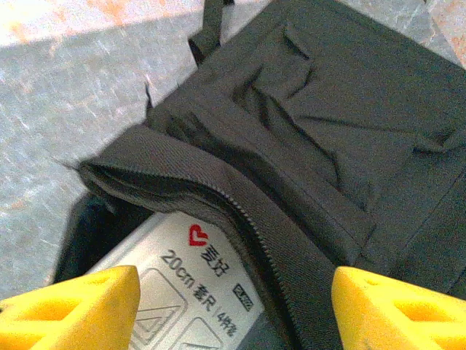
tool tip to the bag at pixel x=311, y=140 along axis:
15cm.
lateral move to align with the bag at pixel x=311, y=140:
6cm right.
